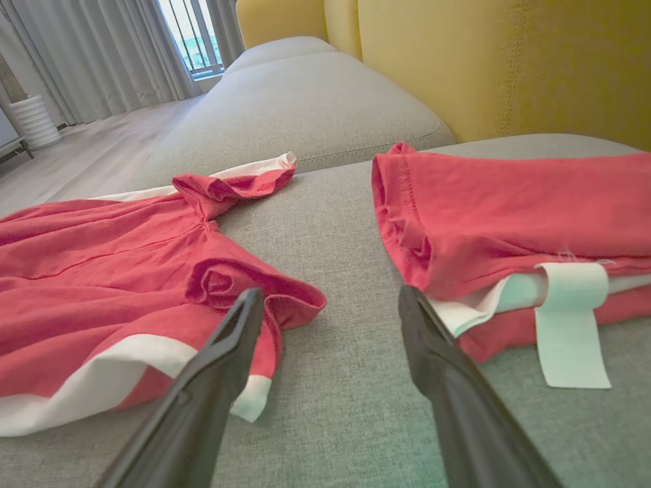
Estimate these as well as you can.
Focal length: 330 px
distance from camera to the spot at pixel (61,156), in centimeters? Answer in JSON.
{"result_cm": 231.0}
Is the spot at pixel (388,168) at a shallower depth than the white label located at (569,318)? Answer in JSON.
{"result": false}
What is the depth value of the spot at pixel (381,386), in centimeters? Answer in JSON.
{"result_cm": 13.9}
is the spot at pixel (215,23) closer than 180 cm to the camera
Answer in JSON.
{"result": false}
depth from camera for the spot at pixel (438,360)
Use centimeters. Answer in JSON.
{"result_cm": 7.7}
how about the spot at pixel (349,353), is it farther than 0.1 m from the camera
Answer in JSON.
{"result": true}
